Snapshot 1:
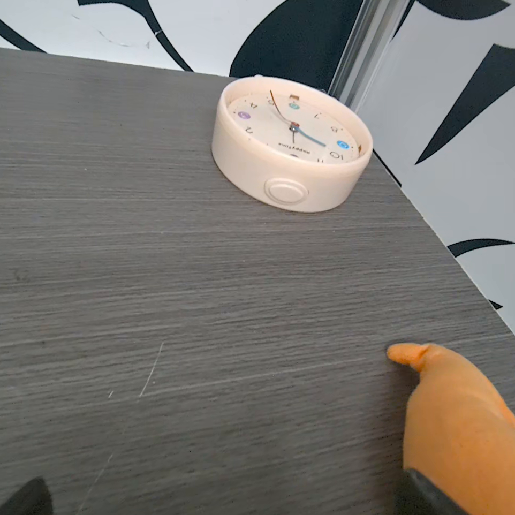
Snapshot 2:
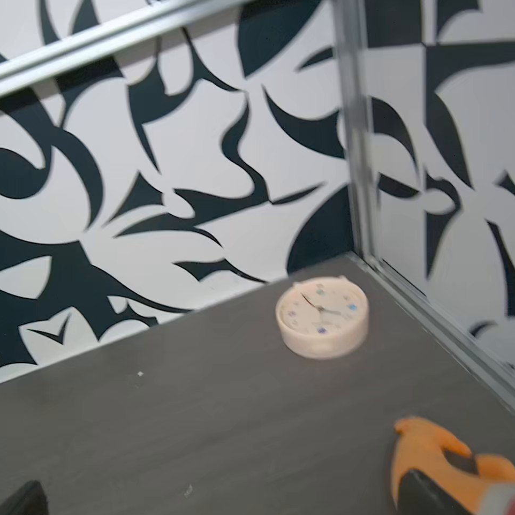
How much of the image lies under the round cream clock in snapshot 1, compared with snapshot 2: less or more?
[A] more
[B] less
[A] more
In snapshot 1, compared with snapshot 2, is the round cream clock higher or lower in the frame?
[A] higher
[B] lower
[A] higher
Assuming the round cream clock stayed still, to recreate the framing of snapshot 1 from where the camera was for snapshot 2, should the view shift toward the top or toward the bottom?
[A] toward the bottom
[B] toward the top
[A] toward the bottom
